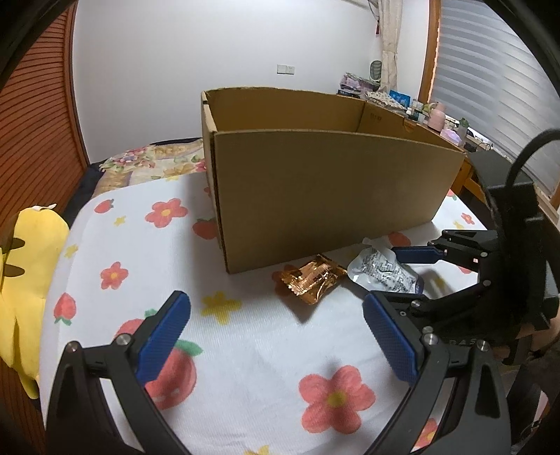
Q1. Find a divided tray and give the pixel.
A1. Not in the image

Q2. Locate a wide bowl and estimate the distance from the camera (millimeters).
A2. Wide bowl not visible

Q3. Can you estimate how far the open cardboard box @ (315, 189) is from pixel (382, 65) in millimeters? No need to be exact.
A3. 2184

